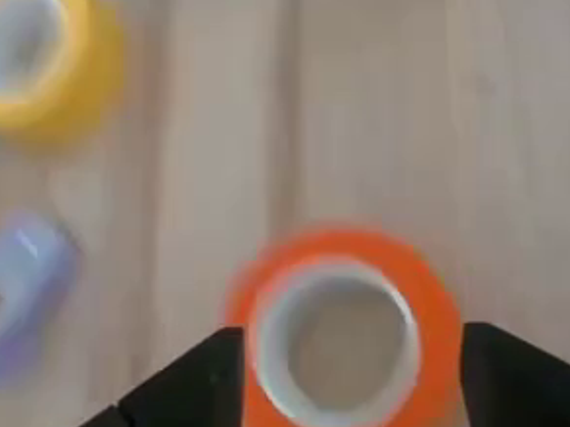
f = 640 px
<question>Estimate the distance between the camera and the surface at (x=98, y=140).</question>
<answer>23.1 centimeters from the camera.</answer>
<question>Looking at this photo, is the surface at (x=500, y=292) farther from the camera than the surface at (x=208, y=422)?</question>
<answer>Yes</answer>
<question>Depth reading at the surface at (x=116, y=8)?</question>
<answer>Its depth is about 24.2 centimeters.</answer>
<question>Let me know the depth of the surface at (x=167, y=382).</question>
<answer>The surface at (x=167, y=382) sits about 8.0 centimeters away.</answer>
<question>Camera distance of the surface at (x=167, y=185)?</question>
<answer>Around 21.8 centimeters.</answer>
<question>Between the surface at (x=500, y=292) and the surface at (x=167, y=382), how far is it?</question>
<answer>Approximately 12.1 centimeters.</answer>
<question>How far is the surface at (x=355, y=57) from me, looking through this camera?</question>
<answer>20.6 centimeters or so.</answer>
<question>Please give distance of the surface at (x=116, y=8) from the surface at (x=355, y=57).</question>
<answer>The distance is about 9.8 centimeters.</answer>
